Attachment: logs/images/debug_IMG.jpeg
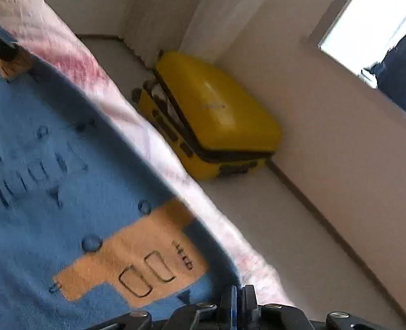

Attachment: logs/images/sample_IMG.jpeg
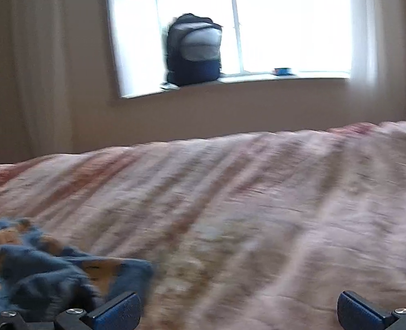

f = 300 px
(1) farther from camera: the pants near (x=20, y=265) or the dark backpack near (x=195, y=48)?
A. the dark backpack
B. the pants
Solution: A. the dark backpack
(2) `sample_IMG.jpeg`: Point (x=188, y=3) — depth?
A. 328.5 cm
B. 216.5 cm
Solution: B. 216.5 cm
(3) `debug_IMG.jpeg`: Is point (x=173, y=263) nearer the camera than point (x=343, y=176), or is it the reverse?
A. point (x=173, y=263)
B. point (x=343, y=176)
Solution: A. point (x=173, y=263)
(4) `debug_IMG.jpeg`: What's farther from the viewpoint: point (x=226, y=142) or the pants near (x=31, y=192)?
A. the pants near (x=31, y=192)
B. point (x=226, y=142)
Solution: B. point (x=226, y=142)
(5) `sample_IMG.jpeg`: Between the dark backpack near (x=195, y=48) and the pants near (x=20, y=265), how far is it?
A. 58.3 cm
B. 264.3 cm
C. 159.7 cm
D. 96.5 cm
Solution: C. 159.7 cm
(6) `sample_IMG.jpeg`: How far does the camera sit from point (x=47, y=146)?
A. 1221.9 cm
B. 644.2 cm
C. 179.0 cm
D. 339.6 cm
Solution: C. 179.0 cm
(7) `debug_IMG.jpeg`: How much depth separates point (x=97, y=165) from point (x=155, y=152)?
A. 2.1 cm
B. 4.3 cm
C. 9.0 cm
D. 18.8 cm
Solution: B. 4.3 cm
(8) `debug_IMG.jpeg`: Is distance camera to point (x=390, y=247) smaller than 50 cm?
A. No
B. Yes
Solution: A. No
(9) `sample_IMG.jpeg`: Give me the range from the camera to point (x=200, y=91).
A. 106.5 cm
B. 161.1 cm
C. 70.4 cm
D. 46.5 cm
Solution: B. 161.1 cm
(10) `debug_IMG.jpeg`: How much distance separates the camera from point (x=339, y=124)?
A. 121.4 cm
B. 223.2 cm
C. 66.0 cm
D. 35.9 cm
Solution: A. 121.4 cm
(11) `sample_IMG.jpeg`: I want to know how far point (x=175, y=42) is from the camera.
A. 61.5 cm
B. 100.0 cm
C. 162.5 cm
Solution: C. 162.5 cm
